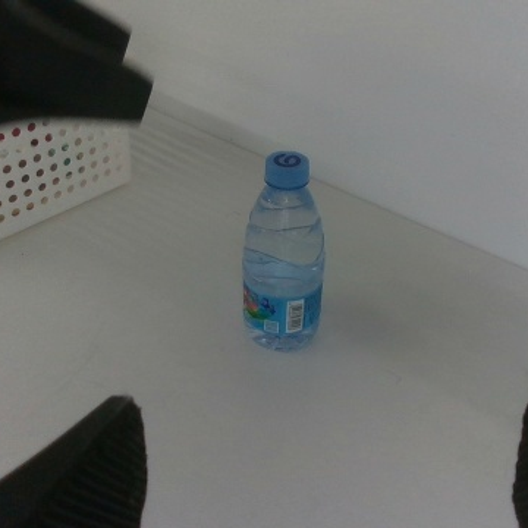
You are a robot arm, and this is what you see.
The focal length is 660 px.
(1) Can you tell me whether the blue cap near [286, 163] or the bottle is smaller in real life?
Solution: The blue cap.
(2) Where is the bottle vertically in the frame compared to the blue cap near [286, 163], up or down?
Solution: Down.
